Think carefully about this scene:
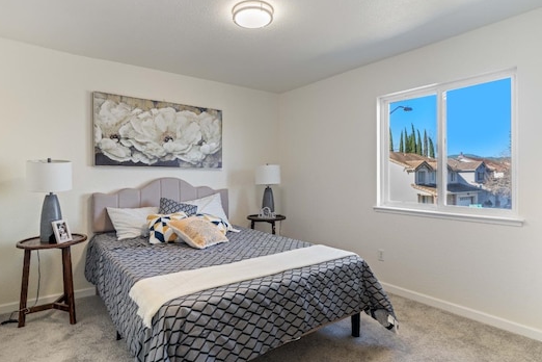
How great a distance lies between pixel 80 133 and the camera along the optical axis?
3.07m

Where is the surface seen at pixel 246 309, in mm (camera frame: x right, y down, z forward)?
(-139, 707, 1737)

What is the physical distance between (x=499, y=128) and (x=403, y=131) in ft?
2.83

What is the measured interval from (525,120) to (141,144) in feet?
11.5

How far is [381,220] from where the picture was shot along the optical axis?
347 cm

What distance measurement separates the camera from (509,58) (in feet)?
8.50

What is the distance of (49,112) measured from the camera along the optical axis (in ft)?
9.48

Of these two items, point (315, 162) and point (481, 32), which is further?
point (315, 162)

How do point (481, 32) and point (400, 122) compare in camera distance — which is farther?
point (400, 122)

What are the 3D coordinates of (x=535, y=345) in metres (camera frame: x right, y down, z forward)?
(1.88, 1.18, 2.39)

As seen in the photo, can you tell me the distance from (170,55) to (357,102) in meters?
2.11

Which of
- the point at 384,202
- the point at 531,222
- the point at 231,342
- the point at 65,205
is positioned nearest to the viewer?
the point at 231,342

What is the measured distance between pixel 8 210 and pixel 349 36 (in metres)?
3.41

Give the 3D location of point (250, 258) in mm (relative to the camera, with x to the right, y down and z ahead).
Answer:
(-157, 574, 2337)

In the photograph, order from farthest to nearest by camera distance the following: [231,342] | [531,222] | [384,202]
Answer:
[384,202]
[531,222]
[231,342]

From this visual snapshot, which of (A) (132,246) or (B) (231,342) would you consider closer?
(B) (231,342)

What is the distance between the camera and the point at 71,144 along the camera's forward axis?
3.02 meters

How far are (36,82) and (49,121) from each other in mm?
365

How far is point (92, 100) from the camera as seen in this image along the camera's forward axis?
10.2 feet

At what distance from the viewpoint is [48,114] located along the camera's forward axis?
2.89m

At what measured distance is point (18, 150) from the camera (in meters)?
2.73

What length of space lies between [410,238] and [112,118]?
10.8 feet

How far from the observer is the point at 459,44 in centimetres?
284
